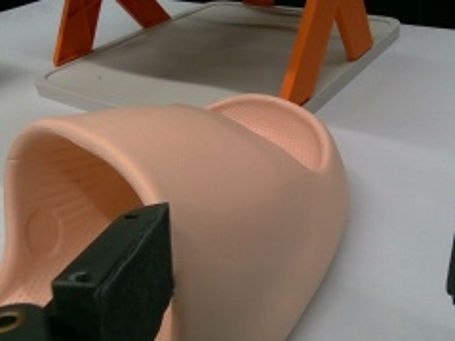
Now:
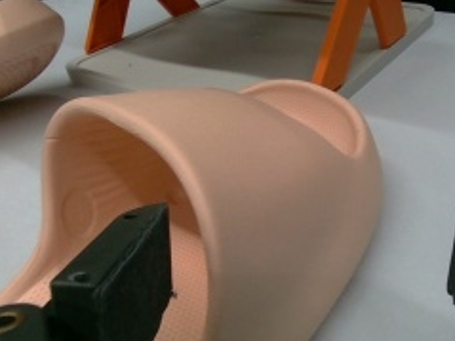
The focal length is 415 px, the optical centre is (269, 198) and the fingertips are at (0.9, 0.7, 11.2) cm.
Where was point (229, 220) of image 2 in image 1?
[194, 236]
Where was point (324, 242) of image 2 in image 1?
[291, 253]
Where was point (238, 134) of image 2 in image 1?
[202, 152]
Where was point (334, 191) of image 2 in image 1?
[299, 205]
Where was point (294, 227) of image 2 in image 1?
[261, 240]
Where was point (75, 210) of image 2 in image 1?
[39, 229]
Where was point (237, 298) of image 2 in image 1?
[206, 309]
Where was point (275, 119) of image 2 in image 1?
[239, 135]
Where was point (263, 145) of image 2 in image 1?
[227, 163]
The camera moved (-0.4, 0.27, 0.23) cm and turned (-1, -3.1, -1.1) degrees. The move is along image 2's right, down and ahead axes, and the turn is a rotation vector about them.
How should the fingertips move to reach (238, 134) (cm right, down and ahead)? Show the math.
Match in image 1: (202, 152)
Lens distortion: small, but the point shifts too little to triangulate reliably
Depth by eye ~ 12.8 cm
Right of the camera = (x - centre x) * depth / focal length = (238 - 269) * 12.8 / 415 = -1.0 cm
Down from the camera = (y - centre y) * depth / focal length = (134 - 198) * 12.8 / 415 = -2.0 cm
From the fingertips = (right, down, depth) - fingertips = (-1.0, -2.0, 12.8) - (0.9, 0.7, 11.2) = (-1.9, -2.7, 1.6) cm
Is that point where the fingertips would close? no
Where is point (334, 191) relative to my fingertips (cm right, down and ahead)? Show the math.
Match in image 1: (299, 205)
Lens distortion: small
With the camera's turn undone = (299, 205) rotated by (1, 3.1, 1.1) degrees = (322, 199)
Disparity in x = 322 - 334 = -12 px
Pixels from centre = 322 - 269 = 53 px
Depth = (focal length * move right - pixels from centre * move ahead) / disparity = (415 * (-0.4) - 53 * 0.23) / (-12) = (-166 - 12.19) / (-12) = -178.19 / (-12) = 14.8 cm
Right of the camera = (x - centre x) * depth / focal length = (334 - 269) * 14.8 / 415 = 2.3 cm
Down from the camera = (y - centre y) * depth / focal length = (191 - 198) * 14.8 / 415 = -0.2 cm
From the fingertips = (right, down, depth) - fingertips = (2.3, -0.2, 14.8) - (0.9, 0.7, 11.2) = (1.4, -0.9, 3.6) cm
Is that point where the fingertips would close? no
